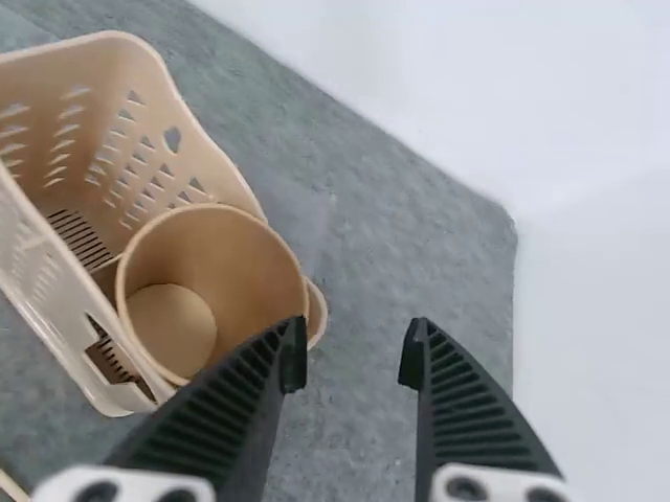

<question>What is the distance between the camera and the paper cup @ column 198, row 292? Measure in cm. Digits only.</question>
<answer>26.3</answer>
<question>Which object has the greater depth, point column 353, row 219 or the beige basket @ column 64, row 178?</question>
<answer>point column 353, row 219</answer>
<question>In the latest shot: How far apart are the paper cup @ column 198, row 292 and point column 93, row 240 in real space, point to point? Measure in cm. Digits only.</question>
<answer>9.2</answer>
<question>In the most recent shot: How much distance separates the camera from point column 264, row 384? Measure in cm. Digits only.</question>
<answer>10.3</answer>
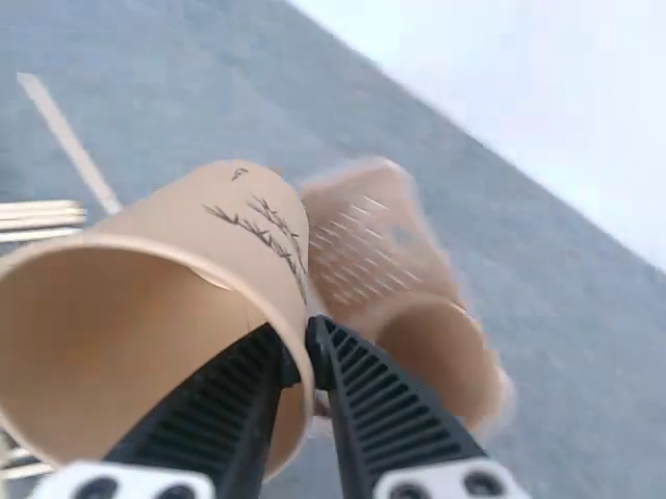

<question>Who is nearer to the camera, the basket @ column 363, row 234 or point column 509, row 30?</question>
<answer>basket @ column 363, row 234</answer>
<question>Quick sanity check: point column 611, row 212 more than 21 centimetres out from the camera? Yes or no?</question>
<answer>Yes.</answer>
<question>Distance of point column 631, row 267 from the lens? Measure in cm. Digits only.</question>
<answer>53.8</answer>
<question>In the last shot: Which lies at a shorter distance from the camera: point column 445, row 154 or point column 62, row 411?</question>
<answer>point column 62, row 411</answer>
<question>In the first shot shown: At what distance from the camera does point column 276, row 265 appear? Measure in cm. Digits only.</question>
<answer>20.8</answer>
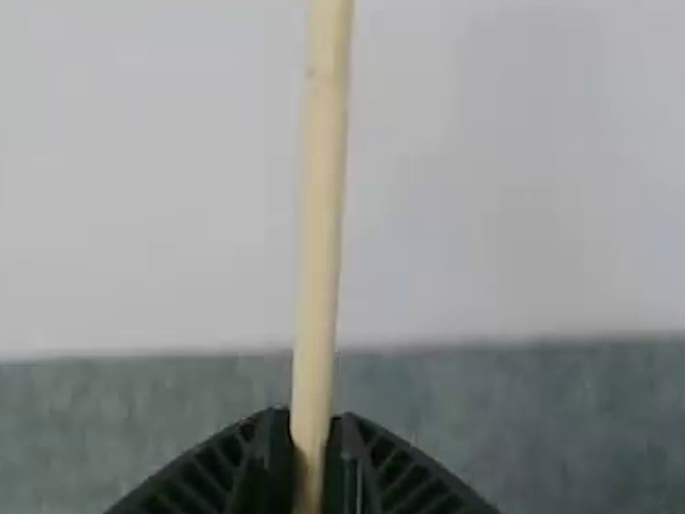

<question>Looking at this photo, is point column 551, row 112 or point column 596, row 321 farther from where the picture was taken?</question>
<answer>point column 596, row 321</answer>
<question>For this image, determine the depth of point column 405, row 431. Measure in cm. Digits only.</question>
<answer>43.4</answer>
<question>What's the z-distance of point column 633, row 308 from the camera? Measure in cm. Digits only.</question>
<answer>46.3</answer>
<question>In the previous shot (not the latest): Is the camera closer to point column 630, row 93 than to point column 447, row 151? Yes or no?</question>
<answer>Yes.</answer>
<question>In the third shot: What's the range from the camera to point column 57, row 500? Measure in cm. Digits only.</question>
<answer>41.1</answer>
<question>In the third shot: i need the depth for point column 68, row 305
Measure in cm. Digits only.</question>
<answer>44.9</answer>
